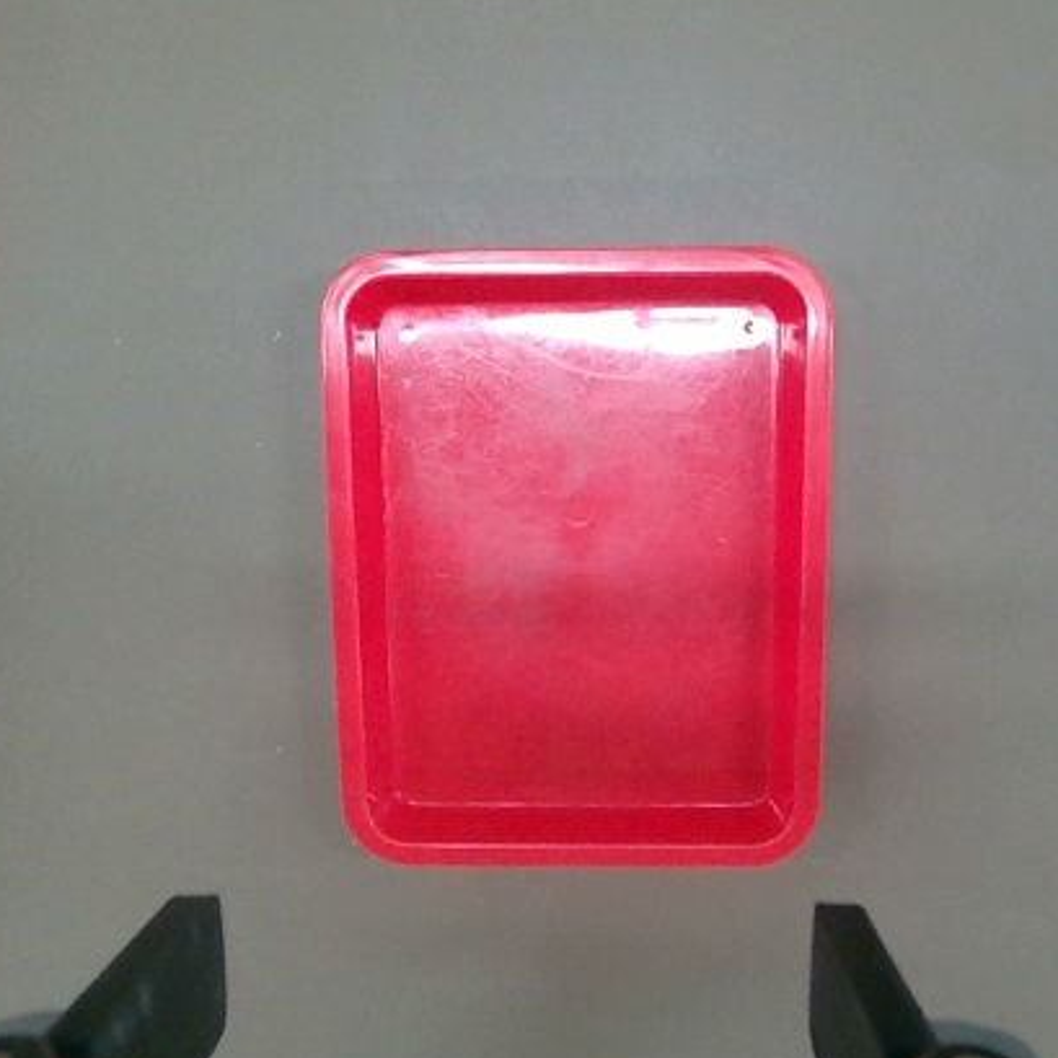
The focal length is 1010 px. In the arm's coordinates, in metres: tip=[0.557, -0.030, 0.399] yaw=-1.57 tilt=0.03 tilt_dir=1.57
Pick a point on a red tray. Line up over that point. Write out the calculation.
Red tray: pixel (575, 557)
Going straight down, the gripper lands at: (590, 583)
Gap right in the picture ≈ -0.008 m
Gap up in the picture ≈ 0.015 m
Picture right, in the arm's axes = (cos(yaw), sin(yaw)) = (cos(-1.57), sin(-1.57)) = (0.001, -1.000)
Picture up, in the arm's axes = (-sin(yaw), cos(yaw)) = (1.000, 0.001)
Move = gap right · picture right + gap up · picture up = -0.008 · (0.001, -1.000) + 0.015 · (1.000, 0.001) = (0.015, 0.008) m
Goal = tip + move = (0.557, -0.030) + (0.015, 0.008) = (0.572, -0.022) m
Distance to move = √(0.015² + 0.008²) = 0.017 m
Lined up before the move (within 0.02 m)? 0.017 < 0.02, so yes
